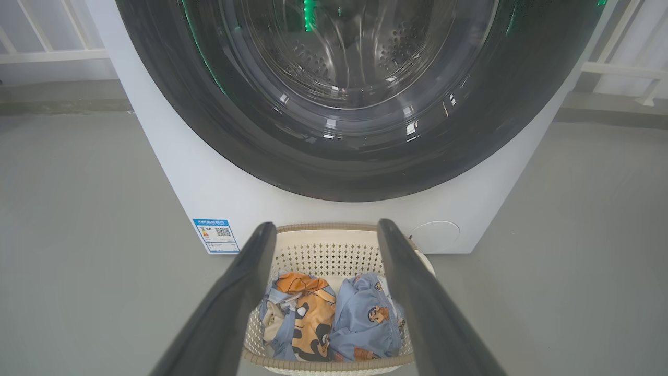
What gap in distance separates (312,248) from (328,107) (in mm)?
266

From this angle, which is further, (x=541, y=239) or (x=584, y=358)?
(x=541, y=239)

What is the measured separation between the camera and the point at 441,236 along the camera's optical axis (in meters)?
0.52

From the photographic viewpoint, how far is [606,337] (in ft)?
1.47

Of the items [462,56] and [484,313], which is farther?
[484,313]

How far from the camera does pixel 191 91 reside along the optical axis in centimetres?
29.8

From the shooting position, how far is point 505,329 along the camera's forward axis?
46.5 centimetres

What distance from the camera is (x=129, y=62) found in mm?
301

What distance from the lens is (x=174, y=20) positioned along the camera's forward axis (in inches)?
10.19

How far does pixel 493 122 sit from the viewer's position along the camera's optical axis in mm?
311

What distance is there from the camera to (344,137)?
373 mm

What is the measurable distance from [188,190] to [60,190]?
24.00 inches

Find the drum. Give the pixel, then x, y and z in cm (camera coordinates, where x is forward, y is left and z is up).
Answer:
[334,57], at (35.1, -0.5, 17.1)

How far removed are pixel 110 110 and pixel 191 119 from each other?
1.08 metres

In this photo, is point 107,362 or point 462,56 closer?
point 462,56

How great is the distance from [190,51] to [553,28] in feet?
1.24

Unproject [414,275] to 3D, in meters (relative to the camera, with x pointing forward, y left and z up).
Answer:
(0.082, -0.026, -0.029)

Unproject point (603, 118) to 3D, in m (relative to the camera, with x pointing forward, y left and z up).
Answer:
(1.161, -1.289, 0.308)
